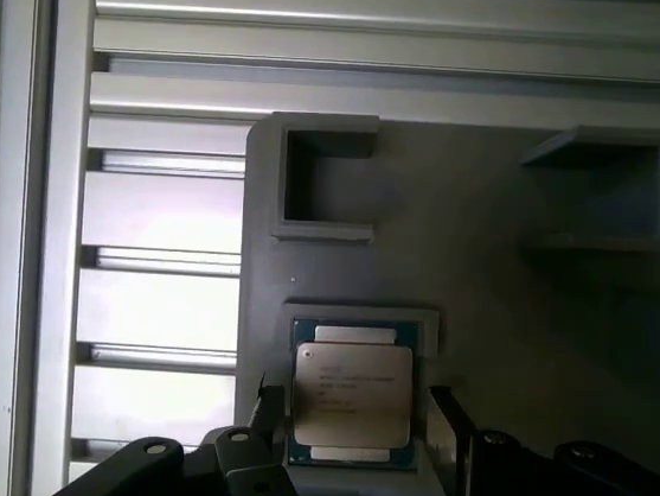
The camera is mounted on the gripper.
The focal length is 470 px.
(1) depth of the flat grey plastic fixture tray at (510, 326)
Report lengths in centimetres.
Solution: Maybe 18 centimetres.
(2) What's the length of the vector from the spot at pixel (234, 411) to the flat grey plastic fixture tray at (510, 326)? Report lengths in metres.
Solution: It's about 0.11 metres.
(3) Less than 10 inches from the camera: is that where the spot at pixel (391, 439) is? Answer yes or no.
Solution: Yes
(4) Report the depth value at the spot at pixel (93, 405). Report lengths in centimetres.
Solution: About 19 centimetres from the camera.
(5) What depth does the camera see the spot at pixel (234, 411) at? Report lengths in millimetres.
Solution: 183 millimetres, roughly.
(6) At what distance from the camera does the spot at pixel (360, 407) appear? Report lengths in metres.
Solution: That's 0.17 metres.
